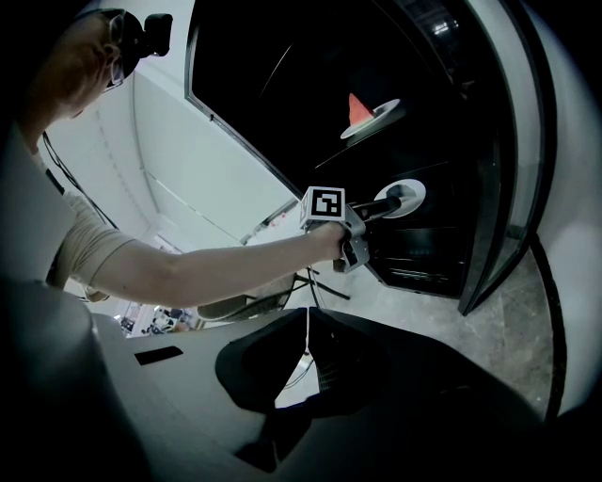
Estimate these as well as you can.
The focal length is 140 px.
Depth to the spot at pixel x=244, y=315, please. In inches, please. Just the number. 18.5
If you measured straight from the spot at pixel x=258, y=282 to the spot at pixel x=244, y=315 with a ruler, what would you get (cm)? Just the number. 37.2
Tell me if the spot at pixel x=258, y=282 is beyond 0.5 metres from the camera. No
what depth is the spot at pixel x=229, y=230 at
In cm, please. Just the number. 182.3
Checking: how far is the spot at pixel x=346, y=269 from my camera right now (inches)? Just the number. 9.6
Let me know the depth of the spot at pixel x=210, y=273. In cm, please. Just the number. 17.6
